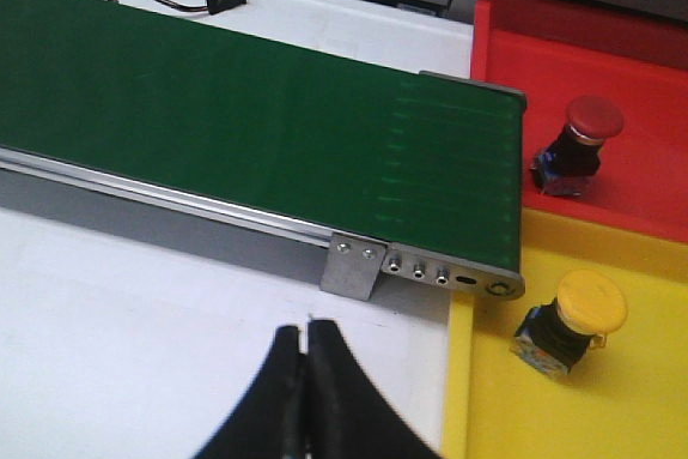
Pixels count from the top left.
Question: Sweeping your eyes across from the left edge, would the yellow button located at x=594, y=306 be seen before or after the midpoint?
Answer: after

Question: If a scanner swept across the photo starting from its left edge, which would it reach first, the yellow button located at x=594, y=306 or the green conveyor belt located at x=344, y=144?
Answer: the green conveyor belt

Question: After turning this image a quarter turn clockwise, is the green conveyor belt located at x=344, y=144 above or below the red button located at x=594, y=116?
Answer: above

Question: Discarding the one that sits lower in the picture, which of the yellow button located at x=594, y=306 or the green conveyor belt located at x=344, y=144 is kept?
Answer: the green conveyor belt

